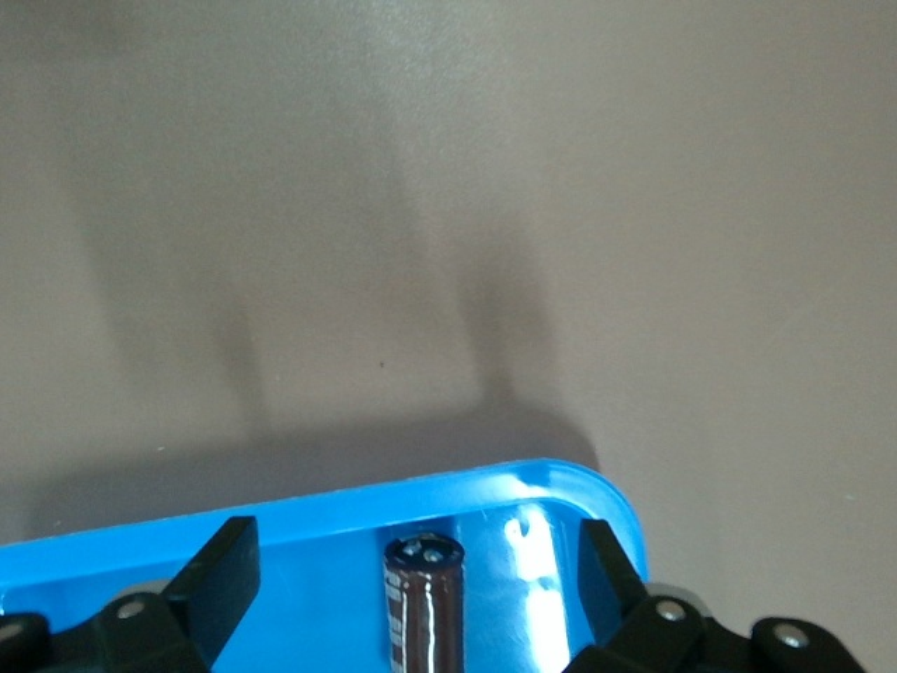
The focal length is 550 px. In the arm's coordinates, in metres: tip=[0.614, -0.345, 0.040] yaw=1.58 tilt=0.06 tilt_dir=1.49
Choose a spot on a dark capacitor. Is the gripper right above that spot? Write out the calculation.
Dark capacitor: pixel (423, 603)
Spot straight below the gripper: (419, 526)
Offset right in the picture: about 0.001 m
Offset up in the picture: about -0.029 m
Picture right, in the arm's axes = (cos(yaw), sin(yaw)) = (cos(1.58), sin(1.58)) = (-0.009, 1.000)
Picture up, in the arm's axes = (-sin(yaw), cos(yaw)) = (-1.000, -0.009)
Move = offset right * picture right + offset up * picture up = 0.001 * (-0.009, 1.000) + (-0.029) * (-1.000, -0.009) = (0.029, 0.001) m
Target = tip + move = (0.614, -0.345) + (0.029, 0.001) = (0.643, -0.344) m
Length of the move = sqrt(0.029^2 + 0.001^2) = 0.029 m
Lined up (within 0.02 m)? 0.029 >= 0.02, so no
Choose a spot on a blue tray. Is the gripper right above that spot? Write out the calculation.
Blue tray: pixel (281, 513)
Spot straight below the gripper: (419, 526)
Offset right in the picture: about -0.046 m
Offset up in the picture: about 0.005 m
Picture right, in the arm's axes = (cos(yaw), sin(yaw)) = (cos(1.58), sin(1.58)) = (-0.009, 1.000)
Picture up, in the arm's axes = (-sin(yaw), cos(yaw)) = (-1.000, -0.009)
Move = offset right * picture right + offset up * picture up = -0.046 * (-0.009, 1.000) + 0.005 * (-1.000, -0.009) = (-0.005, -0.046) m
Target = tip + move = (0.614, -0.345) + (-0.005, -0.046) = (0.609, -0.391) m
Length of the move = sqrt((-0.005)^2 + (-0.046)^2) = 0.046 m
Lined up (within 0.02 m)? 0.046 >= 0.02, so no
